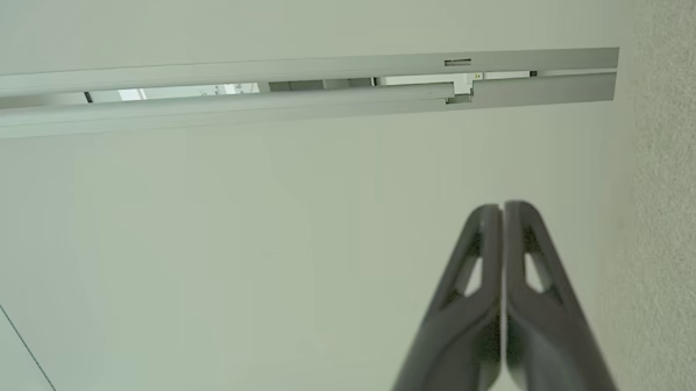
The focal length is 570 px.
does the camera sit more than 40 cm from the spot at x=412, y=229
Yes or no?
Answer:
yes
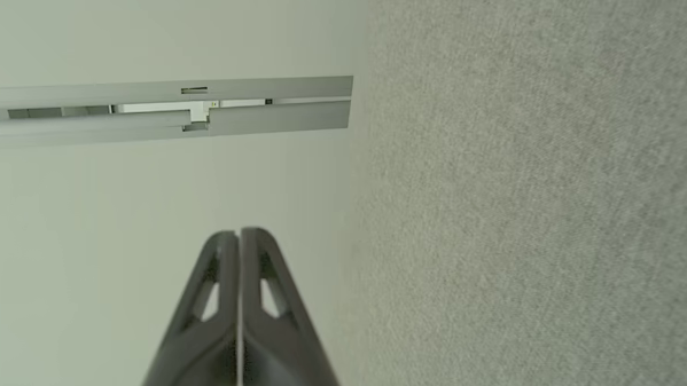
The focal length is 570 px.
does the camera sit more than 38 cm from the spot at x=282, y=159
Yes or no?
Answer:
yes
